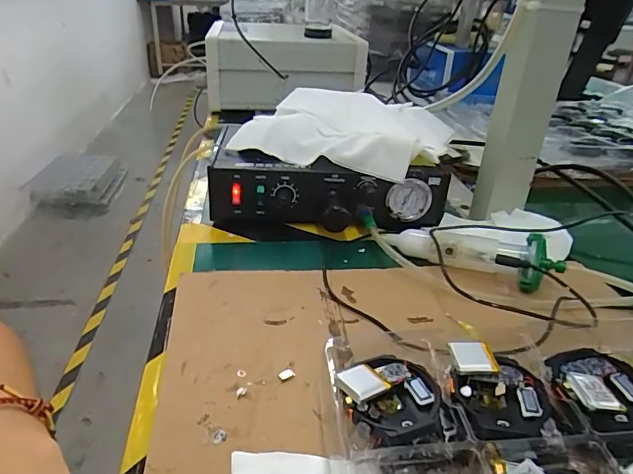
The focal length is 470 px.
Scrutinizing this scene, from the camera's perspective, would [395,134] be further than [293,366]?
Yes

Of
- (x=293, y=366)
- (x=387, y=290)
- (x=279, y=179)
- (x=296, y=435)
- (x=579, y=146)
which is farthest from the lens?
(x=579, y=146)

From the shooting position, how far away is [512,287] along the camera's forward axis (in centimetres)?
39.9

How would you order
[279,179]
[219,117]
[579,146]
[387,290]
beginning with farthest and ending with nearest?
1. [219,117]
2. [579,146]
3. [279,179]
4. [387,290]

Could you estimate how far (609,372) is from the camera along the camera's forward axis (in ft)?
0.88

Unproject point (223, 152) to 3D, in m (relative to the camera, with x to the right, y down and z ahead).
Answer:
(-0.096, -0.087, 0.479)

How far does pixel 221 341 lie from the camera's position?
32.0 cm

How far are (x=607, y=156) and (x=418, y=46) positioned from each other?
0.47 m

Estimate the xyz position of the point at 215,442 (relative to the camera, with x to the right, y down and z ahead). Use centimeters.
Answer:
(-5.5, 11.3, 25.4)

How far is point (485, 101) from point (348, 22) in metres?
0.48

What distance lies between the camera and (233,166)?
453 mm

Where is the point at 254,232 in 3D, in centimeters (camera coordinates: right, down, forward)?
(-6.3, -0.4, 47.2)

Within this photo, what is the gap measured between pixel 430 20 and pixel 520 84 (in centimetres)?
72.6

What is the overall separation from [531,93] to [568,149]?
0.21 metres

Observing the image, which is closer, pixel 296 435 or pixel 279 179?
pixel 296 435

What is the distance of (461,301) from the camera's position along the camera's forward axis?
378 millimetres

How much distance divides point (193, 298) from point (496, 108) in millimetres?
387

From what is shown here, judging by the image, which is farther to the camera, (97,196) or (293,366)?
(97,196)

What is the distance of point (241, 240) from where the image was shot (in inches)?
17.88

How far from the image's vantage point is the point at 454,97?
0.50 metres

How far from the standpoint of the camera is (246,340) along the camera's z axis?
32.5 cm

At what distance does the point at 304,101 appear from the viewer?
0.53 meters

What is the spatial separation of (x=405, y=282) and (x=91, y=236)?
1.98 meters
